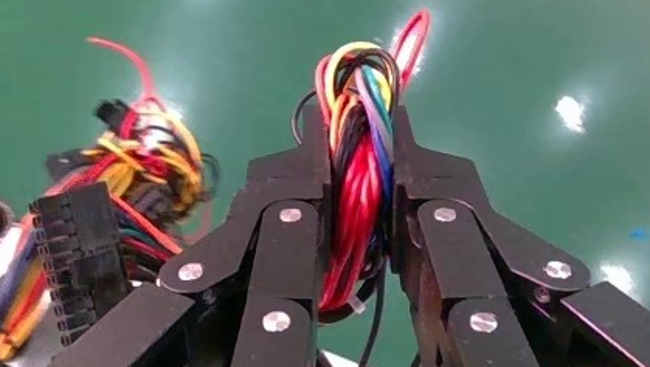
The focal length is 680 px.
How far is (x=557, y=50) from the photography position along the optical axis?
246.3 cm

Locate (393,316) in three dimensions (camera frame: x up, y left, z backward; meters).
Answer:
(-0.294, -0.150, -1.546)

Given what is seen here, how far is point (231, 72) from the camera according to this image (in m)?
1.727

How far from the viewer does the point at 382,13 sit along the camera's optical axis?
7.007 feet

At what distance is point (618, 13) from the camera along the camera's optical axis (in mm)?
2836

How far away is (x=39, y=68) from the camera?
1.490 metres

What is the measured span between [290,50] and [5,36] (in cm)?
73.3

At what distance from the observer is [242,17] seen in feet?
6.078

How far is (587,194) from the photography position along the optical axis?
6.857 feet

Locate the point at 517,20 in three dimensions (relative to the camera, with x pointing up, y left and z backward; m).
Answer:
(0.602, -0.707, -2.461)

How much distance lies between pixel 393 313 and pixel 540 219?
2.059ft

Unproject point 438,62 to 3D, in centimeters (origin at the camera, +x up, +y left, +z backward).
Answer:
(38.5, -35.6, -212.4)

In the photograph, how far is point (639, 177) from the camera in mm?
2260

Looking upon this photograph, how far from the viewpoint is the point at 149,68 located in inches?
63.92
